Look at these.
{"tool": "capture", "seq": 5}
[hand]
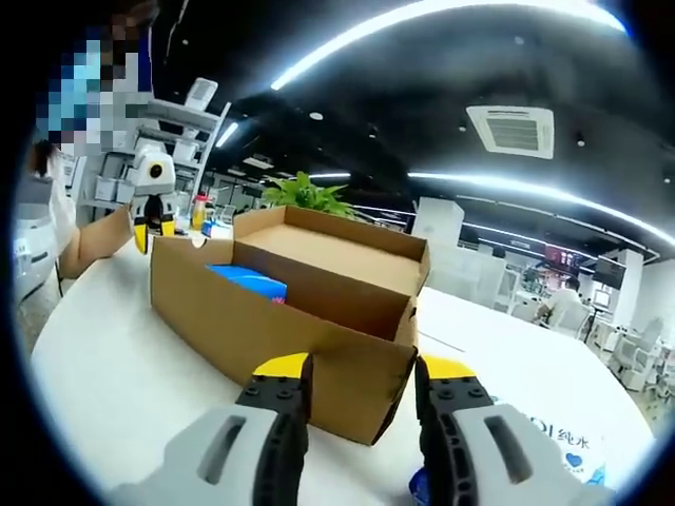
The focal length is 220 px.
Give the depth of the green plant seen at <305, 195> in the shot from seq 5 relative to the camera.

Approx. 0.811 m

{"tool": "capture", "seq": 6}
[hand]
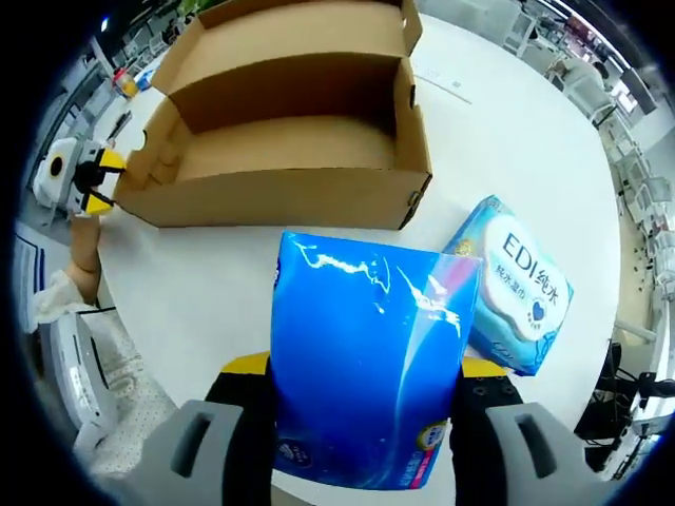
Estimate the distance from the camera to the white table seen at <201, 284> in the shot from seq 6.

Approx. 0.184 m

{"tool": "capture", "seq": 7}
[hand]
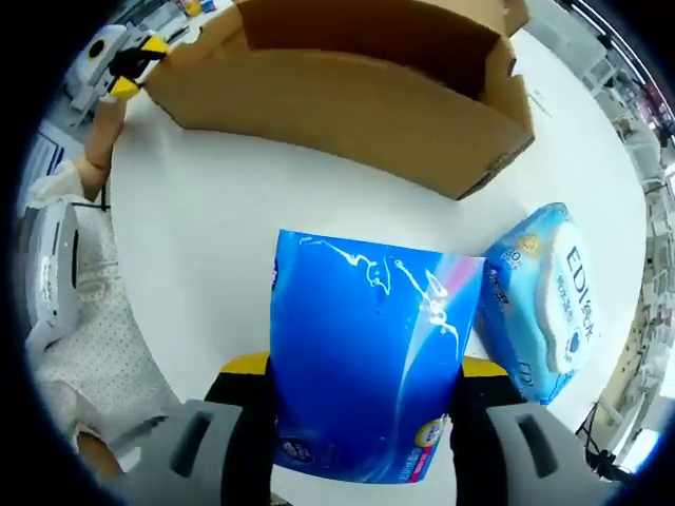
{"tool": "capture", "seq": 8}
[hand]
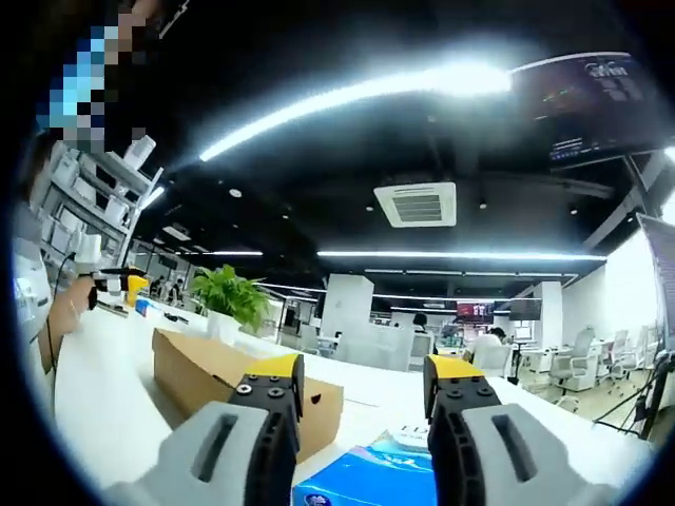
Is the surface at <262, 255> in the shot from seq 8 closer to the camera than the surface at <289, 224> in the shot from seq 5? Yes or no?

No

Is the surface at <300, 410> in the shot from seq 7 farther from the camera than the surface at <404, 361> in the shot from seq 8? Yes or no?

No

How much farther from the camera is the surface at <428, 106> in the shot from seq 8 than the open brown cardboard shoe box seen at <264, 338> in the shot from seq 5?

1.470 m

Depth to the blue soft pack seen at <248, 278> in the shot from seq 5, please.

Approx. 0.253 m

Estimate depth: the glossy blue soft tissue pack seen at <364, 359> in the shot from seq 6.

Approx. 0.075 m

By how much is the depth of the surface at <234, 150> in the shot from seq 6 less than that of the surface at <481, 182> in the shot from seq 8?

2.066 m

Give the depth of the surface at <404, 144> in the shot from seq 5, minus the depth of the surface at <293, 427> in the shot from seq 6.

3.257 m

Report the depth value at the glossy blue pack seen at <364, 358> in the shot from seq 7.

Approx. 0.075 m

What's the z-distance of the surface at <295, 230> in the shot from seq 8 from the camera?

Approx. 4.109 m

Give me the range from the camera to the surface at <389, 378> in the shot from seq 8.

Approx. 0.799 m

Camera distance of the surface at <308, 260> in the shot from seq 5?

Approx. 0.318 m

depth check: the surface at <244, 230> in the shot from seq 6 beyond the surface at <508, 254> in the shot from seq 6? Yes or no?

Yes

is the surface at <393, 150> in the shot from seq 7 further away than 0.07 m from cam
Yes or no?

Yes

